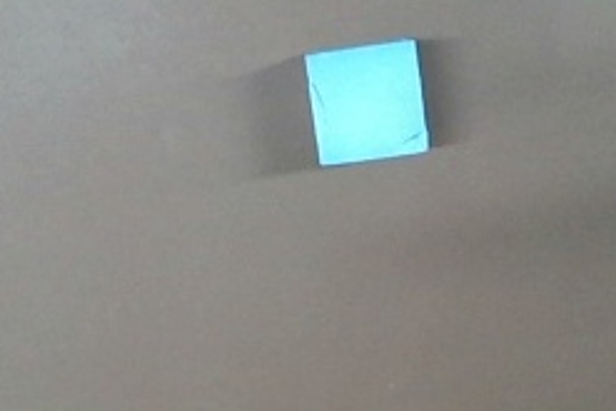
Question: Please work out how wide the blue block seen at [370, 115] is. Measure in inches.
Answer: ~2.5 in

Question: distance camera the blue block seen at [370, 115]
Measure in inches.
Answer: ~22.0 in

